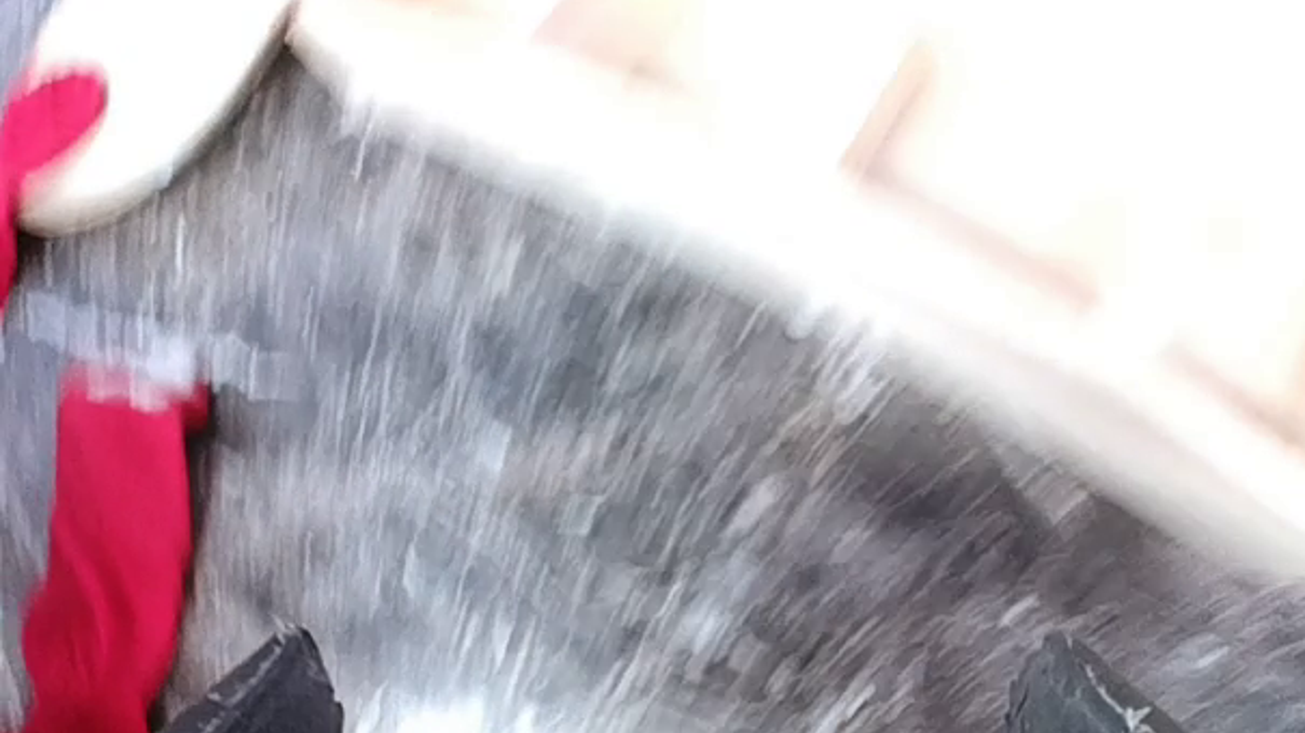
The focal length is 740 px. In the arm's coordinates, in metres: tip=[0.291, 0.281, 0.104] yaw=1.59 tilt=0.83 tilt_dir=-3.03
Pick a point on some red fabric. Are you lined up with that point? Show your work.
Red fabric: pixel (102, 619)
Where the gripper would land if it went straight down: (723, 637)
Offset right in the picture: about -0.200 m
Offset up in the picture: about -0.009 m (measured parallel to the ground, though from here the point appears above the landing spot)
Picture right, in the arm's axes = (cos(yaw), sin(yaw)) = (cos(1.59), sin(1.59)) = (-0.019, 1.000)
Picture up, in the arm's axes = (-sin(yaw), cos(yaw)) = (-1.000, -0.019)
Move = offset right * picture right + offset up * picture up = -0.200 * (-0.019, 1.000) + (-0.009) * (-1.000, -0.019) = (0.013, -0.200) m
Target = tip + move = (0.291, 0.281) + (0.013, -0.200) = (0.304, 0.081) m
Length of the move = sqrt(0.013^2 + (-0.200)^2) = 0.200 m
Lined up (within 0.02 m)? 0.200 >= 0.02, so no
